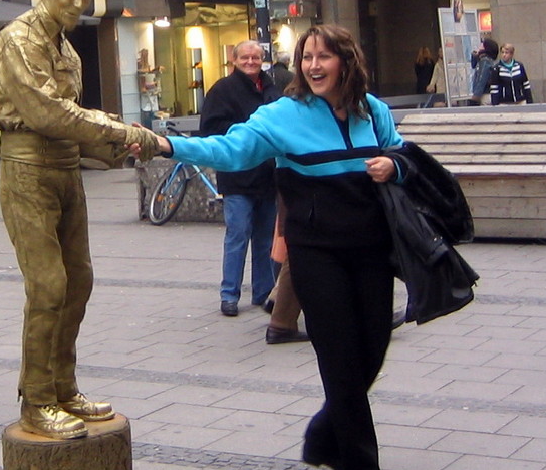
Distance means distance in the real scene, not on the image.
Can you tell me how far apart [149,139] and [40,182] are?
47cm

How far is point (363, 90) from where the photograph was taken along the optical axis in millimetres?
5216

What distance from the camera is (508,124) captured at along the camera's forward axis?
12024 millimetres

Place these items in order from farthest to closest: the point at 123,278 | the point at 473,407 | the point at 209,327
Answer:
the point at 123,278 > the point at 209,327 > the point at 473,407

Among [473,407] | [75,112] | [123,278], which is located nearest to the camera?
[75,112]

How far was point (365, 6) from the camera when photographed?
102 feet

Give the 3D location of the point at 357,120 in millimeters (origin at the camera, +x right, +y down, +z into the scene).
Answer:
(334, -452, 5218)

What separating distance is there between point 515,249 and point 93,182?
32.2 ft

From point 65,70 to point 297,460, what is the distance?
202 cm

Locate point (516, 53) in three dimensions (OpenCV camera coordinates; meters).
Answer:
(4.55, -3.39, 24.76)

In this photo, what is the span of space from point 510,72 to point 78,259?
1538cm

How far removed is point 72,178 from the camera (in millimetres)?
4914

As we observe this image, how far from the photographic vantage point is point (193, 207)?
1405 centimetres

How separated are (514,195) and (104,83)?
1164 cm

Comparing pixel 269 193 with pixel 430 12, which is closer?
pixel 269 193

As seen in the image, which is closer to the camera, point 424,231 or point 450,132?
point 424,231

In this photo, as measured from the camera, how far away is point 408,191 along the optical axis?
5.11 metres

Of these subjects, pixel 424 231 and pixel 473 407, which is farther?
pixel 473 407

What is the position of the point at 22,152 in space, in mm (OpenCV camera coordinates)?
(-896, -297, 4758)

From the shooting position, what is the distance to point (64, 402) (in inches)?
199

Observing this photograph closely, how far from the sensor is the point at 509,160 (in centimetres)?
1160

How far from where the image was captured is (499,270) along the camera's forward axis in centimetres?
1044

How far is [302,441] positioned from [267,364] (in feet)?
5.67
